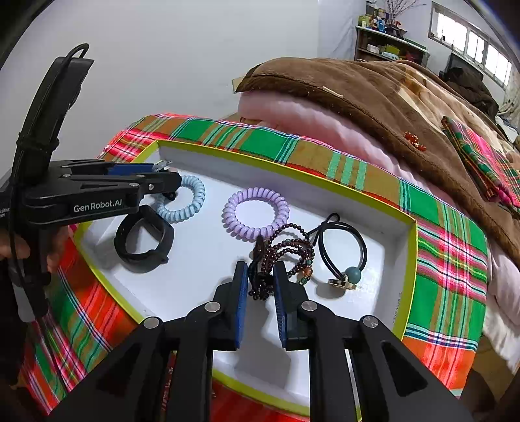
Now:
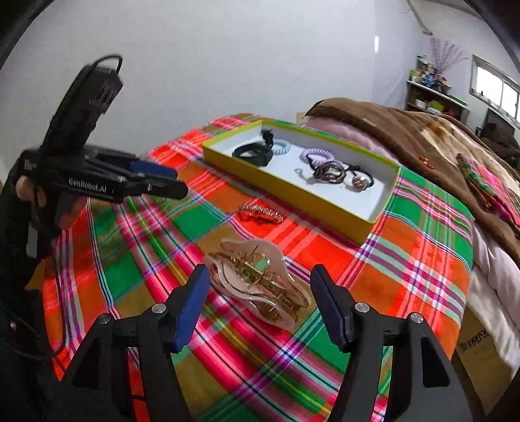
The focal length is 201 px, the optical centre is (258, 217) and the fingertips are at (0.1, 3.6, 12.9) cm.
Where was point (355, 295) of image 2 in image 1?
out of view
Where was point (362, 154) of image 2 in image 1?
[334, 193]
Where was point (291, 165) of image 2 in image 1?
[208, 251]
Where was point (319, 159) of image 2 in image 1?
[260, 218]
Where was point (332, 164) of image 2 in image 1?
[287, 243]
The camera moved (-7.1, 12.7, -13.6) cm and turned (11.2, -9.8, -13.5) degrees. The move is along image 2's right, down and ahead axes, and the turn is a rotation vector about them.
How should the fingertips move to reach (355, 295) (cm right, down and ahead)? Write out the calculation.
In image 1: out of view, so can't triangulate
Depth by eye ≈ 14.6 cm
Right of the camera ≈ 8.2 cm
Down from the camera ≈ 6.6 cm
Offset = (right, down, depth) - fingertips = (8.2, 6.6, 14.6) - (0.1, 3.6, 12.9) = (8.1, 3.0, 1.7) cm
Between the fingers? no
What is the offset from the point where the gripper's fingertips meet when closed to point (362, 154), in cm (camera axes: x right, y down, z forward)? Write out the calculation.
In image 1: (334, 193)
Lens distortion: too large to triangulate
Depth by eye ≈ 27.1 cm
Right of the camera ≈ 16.1 cm
Down from the camera ≈ -9.8 cm
Offset = (right, down, depth) - fingertips = (16.1, -9.8, 27.1) - (0.1, 3.6, 12.9) = (16.0, -13.4, 14.2) cm
Between the fingers? no
